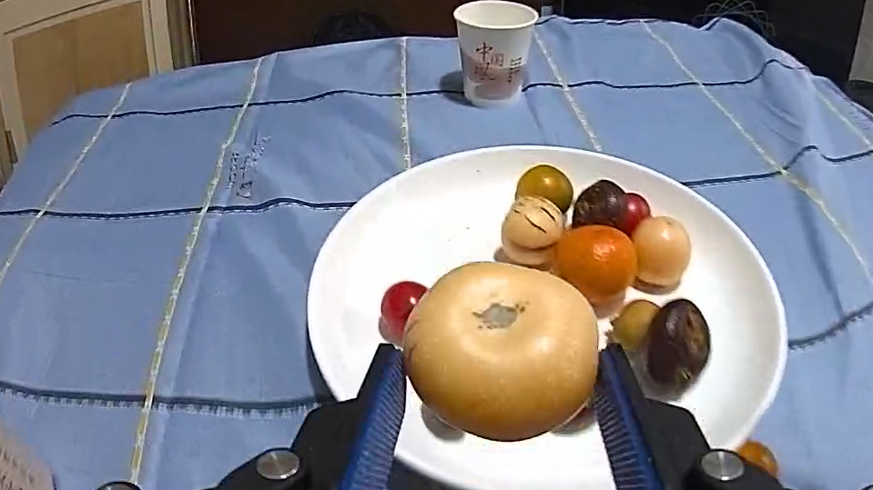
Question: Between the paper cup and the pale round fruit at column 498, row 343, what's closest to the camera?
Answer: the pale round fruit

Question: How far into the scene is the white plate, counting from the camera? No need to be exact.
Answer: 14 inches

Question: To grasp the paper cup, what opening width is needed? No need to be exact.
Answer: 2 inches

